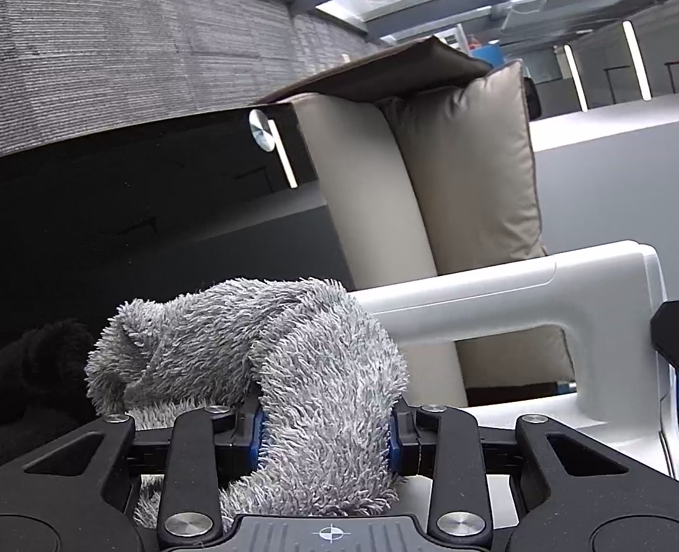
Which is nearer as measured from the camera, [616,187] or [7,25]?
[7,25]

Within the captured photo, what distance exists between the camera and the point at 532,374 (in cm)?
145.5

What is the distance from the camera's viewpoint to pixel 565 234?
5.156 ft

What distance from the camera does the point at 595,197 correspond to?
1497mm

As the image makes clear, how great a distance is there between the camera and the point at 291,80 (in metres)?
1.840

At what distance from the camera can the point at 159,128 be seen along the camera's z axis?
268 millimetres

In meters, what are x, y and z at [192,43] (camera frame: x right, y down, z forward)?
(-0.422, -0.676, 1.184)

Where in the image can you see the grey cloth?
[287, 373]

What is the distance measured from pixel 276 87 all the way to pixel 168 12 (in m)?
0.641

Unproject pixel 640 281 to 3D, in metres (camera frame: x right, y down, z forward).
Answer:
(0.106, 0.002, 0.139)

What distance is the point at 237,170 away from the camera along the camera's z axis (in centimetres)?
35.7

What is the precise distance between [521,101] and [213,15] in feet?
3.297

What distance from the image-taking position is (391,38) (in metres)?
3.720

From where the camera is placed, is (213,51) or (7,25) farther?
(213,51)

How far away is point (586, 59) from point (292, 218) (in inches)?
297.46

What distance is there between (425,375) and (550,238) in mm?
929

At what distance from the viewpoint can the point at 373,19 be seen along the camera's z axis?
329.5 centimetres

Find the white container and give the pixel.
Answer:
(535,317)

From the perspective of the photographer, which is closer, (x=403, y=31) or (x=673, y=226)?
(x=673, y=226)
